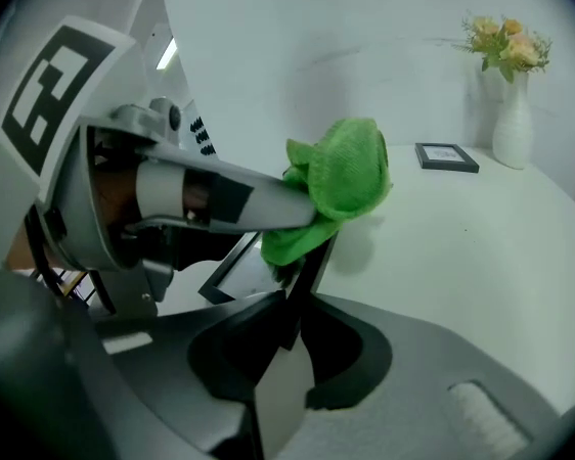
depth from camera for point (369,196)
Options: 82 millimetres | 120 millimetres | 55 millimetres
82 millimetres
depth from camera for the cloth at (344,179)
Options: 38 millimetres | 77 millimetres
77 millimetres
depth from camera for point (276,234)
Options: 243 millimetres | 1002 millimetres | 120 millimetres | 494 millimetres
120 millimetres
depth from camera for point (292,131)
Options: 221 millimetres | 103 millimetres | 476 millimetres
476 millimetres
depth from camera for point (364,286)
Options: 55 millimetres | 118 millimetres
118 millimetres
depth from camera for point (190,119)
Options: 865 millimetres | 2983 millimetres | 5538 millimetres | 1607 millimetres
2983 millimetres
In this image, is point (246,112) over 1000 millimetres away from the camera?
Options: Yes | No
No
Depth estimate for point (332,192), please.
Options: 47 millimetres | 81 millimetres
81 millimetres
